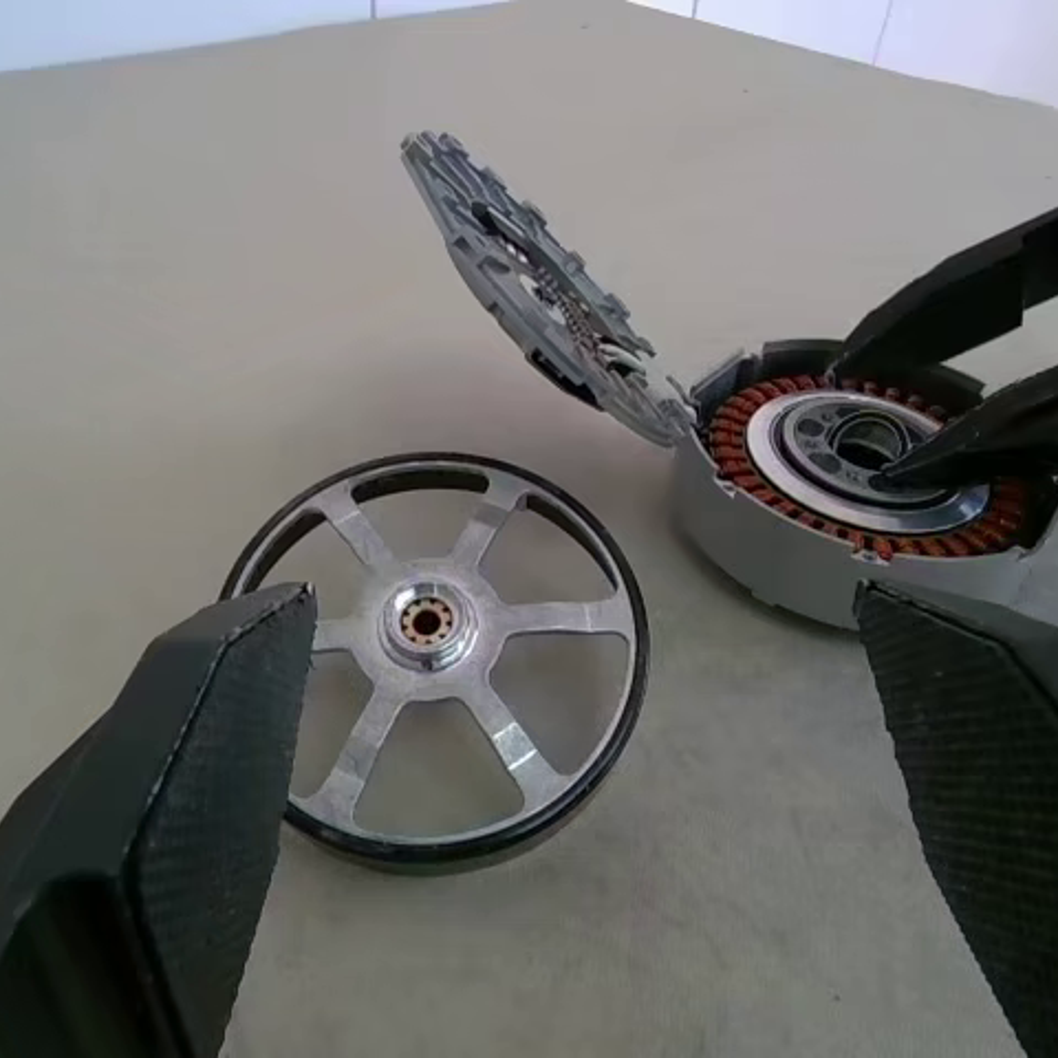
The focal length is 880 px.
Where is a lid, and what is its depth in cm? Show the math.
Location: (585, 364)
Endpoints: (404, 141), (674, 441)
Size in the image = √((674 − 404)² + (441 − 141)²) = 404 px
True size ≈ 8.5 cm
Distance = focal length × true size ÷ size in the image = 880 × 8.5 ÷ 404 = 18.5 cm
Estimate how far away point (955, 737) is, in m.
0.081
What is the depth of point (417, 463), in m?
0.187
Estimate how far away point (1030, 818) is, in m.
0.070
